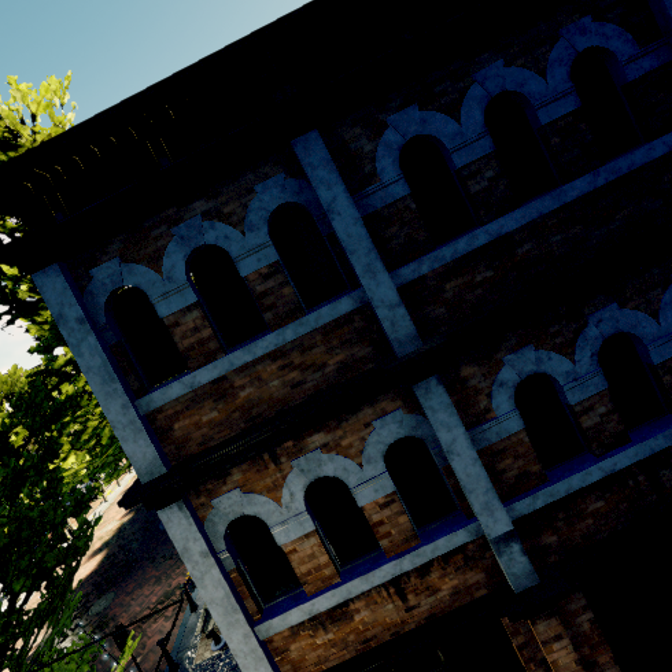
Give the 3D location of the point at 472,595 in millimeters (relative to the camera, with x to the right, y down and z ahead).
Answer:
(1473, 2828, 5280)

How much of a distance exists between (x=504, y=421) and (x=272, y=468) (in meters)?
2.55

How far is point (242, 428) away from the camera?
15.8ft

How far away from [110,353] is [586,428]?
5.18 meters

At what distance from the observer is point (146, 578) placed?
55.5 feet

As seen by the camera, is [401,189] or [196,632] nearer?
[401,189]

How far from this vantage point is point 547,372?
195 inches

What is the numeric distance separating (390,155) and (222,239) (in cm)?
196

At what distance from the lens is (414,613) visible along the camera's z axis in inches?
207

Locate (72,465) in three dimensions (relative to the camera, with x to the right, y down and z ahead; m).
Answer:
(-7.56, 3.67, 12.35)

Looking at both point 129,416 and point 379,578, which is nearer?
point 129,416

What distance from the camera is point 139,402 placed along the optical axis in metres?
4.60

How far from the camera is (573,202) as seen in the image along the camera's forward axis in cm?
471

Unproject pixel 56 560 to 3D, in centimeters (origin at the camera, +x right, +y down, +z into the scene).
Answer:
(-355, 282, 558)

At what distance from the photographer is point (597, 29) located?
4443mm

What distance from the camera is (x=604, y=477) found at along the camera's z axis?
5.19 meters

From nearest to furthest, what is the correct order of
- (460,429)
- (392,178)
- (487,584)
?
1. (392,178)
2. (460,429)
3. (487,584)

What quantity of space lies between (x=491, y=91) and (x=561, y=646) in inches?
233

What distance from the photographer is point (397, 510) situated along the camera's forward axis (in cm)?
507

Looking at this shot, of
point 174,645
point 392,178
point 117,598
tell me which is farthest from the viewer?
point 117,598

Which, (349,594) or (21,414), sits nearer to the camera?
(349,594)

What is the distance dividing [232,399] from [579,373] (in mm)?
3722

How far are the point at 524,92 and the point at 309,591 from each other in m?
5.82
